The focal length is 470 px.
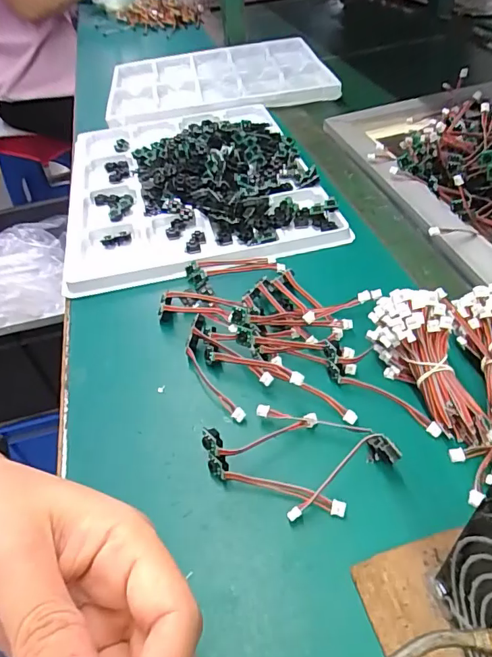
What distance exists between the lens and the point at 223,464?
300 millimetres

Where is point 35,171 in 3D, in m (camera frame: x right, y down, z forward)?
(-0.773, -0.577, 1.730)

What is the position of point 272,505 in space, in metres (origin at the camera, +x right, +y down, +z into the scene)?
(0.017, 0.108, 0.295)

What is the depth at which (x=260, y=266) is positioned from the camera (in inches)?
17.48

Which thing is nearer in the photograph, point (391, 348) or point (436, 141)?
point (391, 348)

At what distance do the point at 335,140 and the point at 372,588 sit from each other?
556 mm

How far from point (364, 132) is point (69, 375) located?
1.725 ft

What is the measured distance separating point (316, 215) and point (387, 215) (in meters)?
0.080

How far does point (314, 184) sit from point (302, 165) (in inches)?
2.09

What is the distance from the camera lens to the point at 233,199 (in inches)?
19.33

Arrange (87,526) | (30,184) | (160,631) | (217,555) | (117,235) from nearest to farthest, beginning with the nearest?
(160,631) → (87,526) → (217,555) → (117,235) → (30,184)

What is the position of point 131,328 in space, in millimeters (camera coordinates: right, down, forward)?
(-99, 0, 415)

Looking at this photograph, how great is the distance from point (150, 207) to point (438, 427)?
381 mm

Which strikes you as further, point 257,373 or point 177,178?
point 177,178

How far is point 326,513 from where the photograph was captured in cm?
28.4

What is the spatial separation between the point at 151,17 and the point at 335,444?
1214 millimetres

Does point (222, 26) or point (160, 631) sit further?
point (222, 26)

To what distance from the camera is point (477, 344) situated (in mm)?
337

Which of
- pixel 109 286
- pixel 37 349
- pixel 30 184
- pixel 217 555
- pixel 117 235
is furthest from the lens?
pixel 30 184

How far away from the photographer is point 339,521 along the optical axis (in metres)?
0.281

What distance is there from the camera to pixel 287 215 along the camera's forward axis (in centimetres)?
49.8

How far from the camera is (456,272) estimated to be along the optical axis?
450mm

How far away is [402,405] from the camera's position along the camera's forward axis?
0.327 meters
